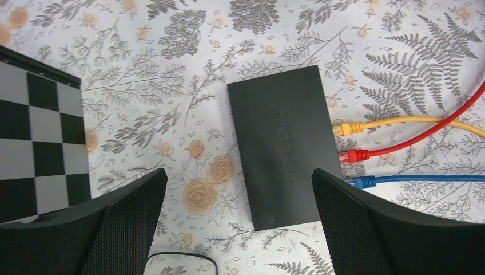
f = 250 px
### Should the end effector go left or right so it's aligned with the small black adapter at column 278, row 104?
right

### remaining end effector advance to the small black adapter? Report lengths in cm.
about 11.4 centimetres

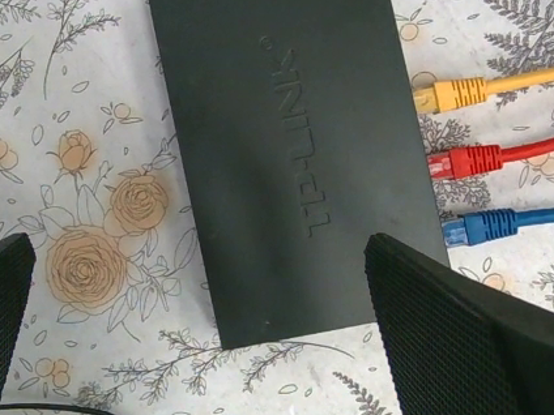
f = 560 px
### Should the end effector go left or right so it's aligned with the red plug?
right

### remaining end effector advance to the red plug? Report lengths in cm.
about 7.2 centimetres

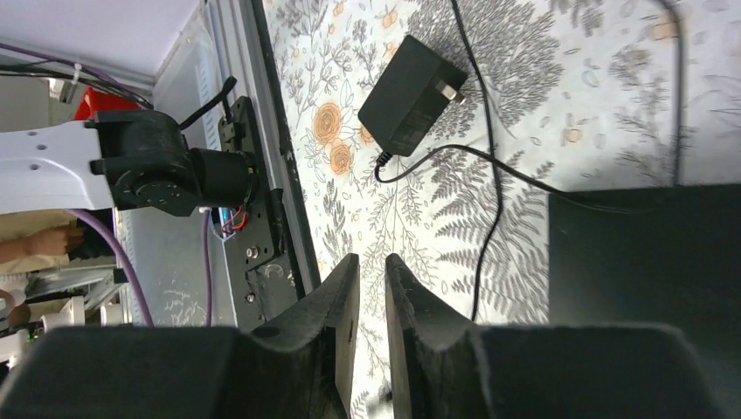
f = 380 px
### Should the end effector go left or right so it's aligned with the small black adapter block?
right

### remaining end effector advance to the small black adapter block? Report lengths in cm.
about 14.6 centimetres

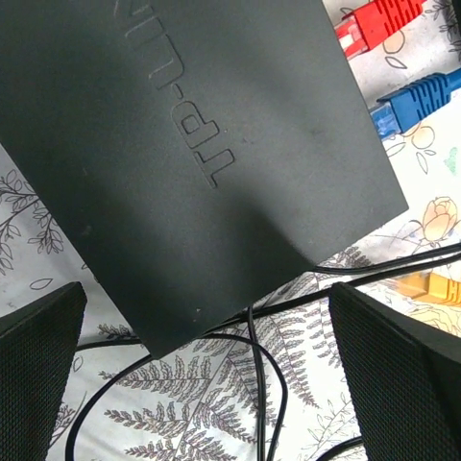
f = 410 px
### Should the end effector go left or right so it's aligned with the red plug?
right

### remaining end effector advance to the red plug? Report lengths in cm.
about 5.3 centimetres

